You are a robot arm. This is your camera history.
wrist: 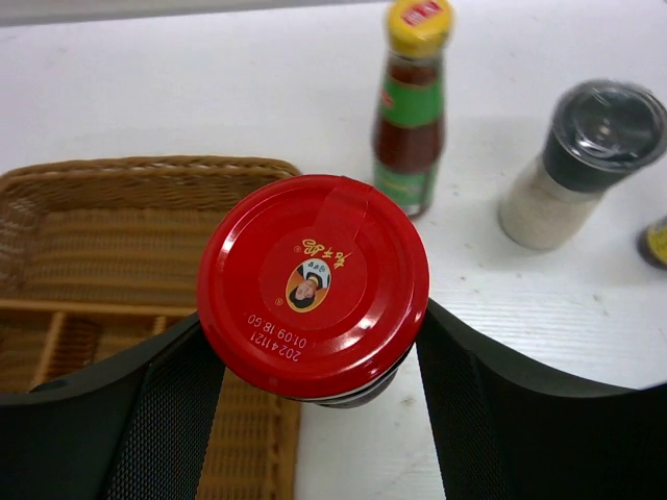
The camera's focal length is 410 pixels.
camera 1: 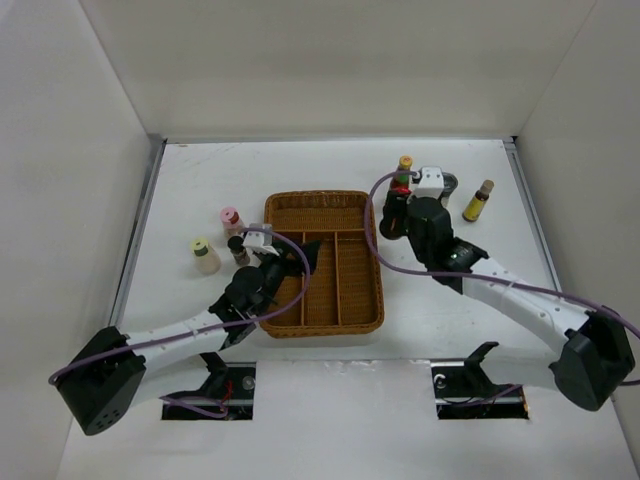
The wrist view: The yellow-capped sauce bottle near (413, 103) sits 23.2 centimeters from the camera.
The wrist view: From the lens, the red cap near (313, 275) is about 11.5 centimeters away.
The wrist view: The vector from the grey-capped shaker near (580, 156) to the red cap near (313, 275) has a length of 19.3 centimeters.
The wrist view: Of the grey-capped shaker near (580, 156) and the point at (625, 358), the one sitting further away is the point at (625, 358).
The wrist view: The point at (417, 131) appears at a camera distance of 25.2 centimeters.
